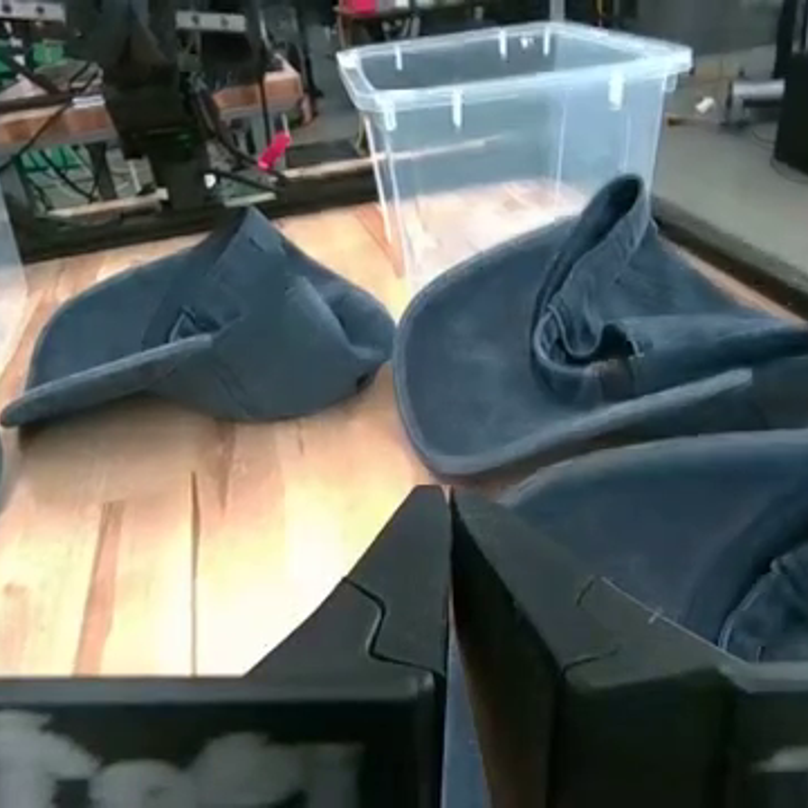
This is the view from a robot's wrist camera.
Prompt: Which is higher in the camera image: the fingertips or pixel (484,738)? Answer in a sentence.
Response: In the camera image, the fingertips appear higher than pixel (484,738).

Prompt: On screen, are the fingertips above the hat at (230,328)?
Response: No.

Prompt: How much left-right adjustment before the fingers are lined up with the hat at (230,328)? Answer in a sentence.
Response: It's 9.1 centimeters left.

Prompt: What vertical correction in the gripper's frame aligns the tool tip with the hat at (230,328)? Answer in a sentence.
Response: You'd move 3.8 centimeters down.

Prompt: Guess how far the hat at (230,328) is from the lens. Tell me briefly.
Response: 36.5 centimeters or so.

